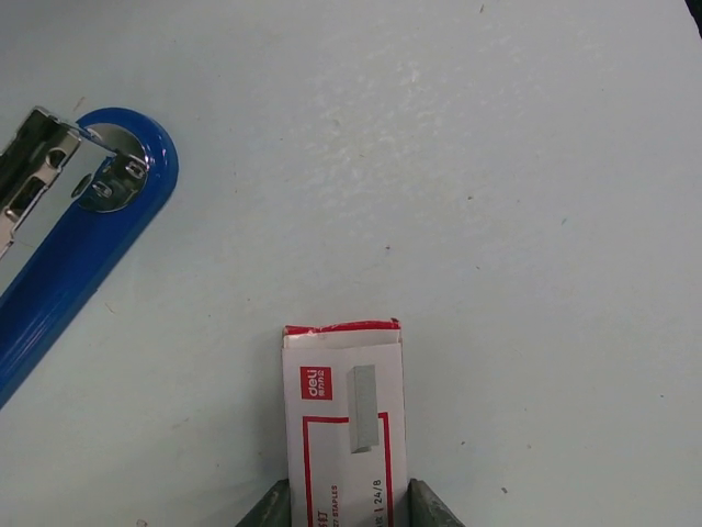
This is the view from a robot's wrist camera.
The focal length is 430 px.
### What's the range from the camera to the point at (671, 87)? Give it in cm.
About 13.1 cm

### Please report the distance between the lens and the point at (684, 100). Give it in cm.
About 13.2 cm

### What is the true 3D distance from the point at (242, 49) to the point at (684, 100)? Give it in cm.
About 13.6 cm

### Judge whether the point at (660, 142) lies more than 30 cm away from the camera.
No

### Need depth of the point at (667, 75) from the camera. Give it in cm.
About 13.0 cm

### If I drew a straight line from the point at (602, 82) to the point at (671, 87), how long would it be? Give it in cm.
About 2.2 cm

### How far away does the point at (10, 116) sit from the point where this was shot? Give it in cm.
About 13.2 cm

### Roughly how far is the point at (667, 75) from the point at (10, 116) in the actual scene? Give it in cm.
About 20.3 cm

